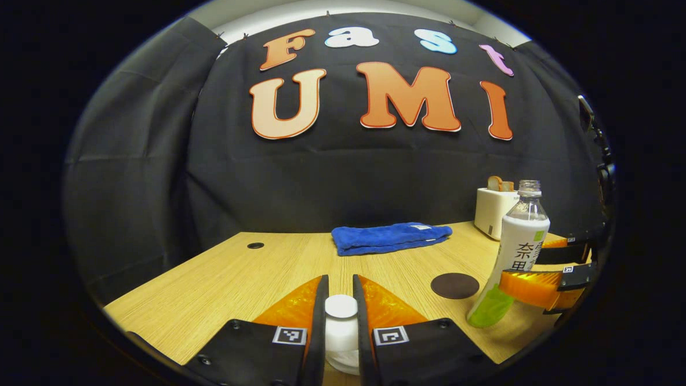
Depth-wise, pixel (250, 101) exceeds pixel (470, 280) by 361mm.
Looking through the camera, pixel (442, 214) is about 628mm away.
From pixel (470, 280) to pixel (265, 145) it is 796mm.
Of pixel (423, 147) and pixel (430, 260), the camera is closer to pixel (430, 260).
